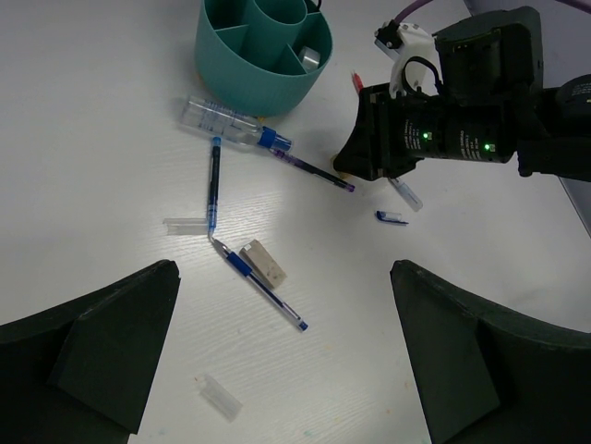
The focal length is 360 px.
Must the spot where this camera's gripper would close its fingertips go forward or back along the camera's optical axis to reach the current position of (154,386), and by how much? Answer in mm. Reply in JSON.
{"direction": "forward", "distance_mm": 162}

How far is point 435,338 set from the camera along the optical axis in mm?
106

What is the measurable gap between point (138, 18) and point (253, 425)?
0.470 meters

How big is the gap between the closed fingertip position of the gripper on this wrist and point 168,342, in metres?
0.228

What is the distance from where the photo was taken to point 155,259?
34.8 cm

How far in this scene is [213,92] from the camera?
411mm

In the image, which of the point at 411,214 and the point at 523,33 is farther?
the point at 411,214

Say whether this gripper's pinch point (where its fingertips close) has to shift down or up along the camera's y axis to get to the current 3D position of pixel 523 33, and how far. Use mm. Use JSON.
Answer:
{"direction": "up", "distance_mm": 155}

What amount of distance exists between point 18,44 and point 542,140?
1.623 ft

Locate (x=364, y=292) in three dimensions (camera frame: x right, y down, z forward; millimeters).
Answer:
(78, 77, 428)

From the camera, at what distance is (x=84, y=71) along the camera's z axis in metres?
0.383

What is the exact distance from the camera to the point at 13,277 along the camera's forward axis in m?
0.298

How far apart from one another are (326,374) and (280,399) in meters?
0.056

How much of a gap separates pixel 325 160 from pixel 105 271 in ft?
0.936

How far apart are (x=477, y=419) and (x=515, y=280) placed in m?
0.541

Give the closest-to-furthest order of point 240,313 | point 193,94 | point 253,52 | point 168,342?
point 168,342 < point 240,313 < point 253,52 < point 193,94

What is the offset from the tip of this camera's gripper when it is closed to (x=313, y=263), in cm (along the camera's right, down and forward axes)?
(2.3, 2.5, 26.5)

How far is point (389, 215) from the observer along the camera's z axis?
48.0cm

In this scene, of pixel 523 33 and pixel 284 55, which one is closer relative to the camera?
pixel 523 33

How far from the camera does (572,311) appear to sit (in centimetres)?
56.6

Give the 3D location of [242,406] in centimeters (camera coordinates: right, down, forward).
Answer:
(-5.2, 16.6, 33.4)

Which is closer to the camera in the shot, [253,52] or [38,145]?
[38,145]

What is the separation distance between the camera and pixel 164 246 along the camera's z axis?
355mm

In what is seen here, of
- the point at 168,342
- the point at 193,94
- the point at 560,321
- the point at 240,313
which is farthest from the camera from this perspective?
the point at 560,321

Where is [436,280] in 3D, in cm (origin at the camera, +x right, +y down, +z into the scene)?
(4.4, 1.7, 11.4)

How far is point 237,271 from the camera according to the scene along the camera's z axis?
376 millimetres

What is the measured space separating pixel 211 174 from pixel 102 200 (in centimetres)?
11.2
